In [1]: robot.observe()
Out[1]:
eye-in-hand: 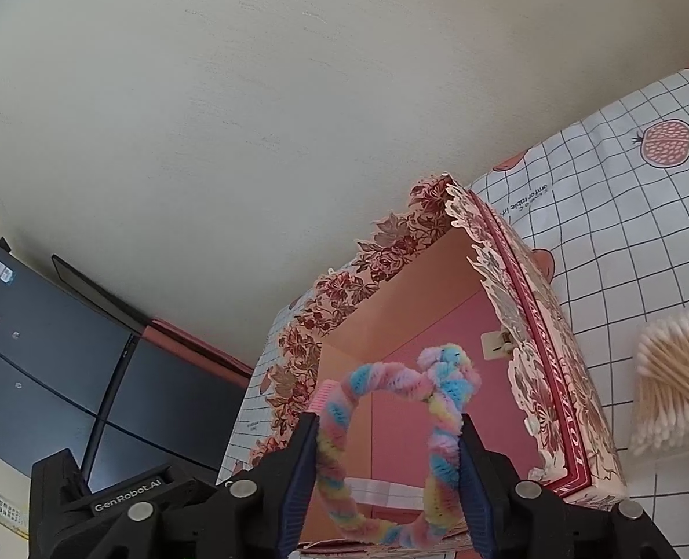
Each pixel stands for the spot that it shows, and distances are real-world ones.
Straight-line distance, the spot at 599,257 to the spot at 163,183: 83 centimeters.
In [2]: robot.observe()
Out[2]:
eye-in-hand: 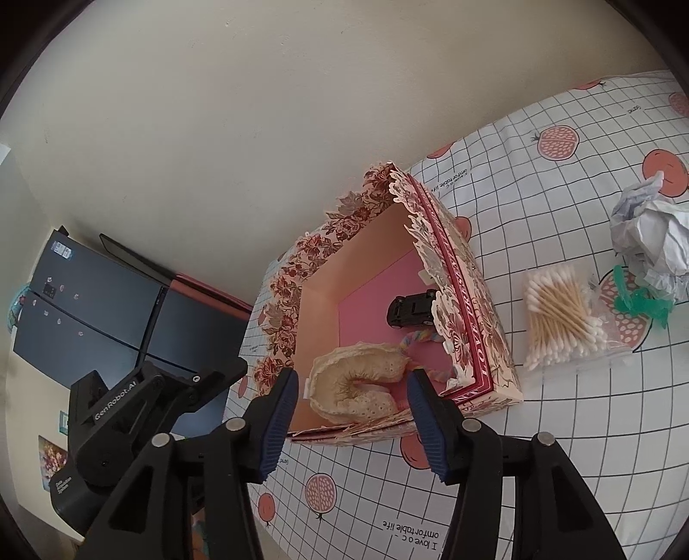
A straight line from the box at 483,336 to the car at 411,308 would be 12 centimeters long.
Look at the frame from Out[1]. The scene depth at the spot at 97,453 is 110 centimeters.
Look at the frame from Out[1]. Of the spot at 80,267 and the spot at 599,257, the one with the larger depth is the spot at 80,267.
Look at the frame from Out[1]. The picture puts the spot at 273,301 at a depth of 103 centimeters.
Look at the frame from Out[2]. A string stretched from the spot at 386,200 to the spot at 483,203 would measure 12 centimeters.
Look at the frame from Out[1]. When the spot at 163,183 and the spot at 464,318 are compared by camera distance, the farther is the spot at 163,183.
